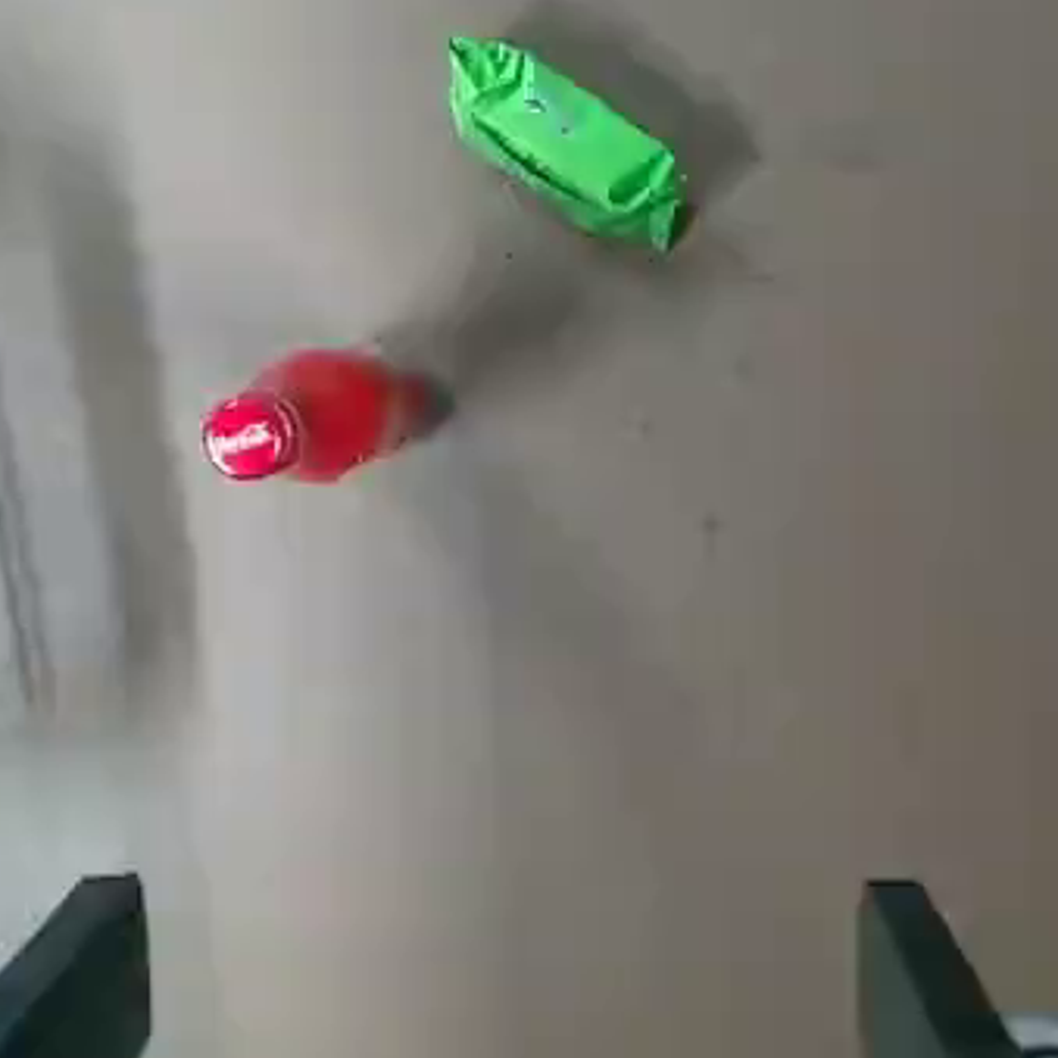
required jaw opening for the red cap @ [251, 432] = 1.2 in.
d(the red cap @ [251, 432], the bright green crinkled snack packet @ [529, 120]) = 7.6 in.
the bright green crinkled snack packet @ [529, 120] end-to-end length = 4.5 in.
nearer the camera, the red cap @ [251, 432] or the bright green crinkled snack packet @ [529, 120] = The red cap.
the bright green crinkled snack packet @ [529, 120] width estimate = 1.8 in.
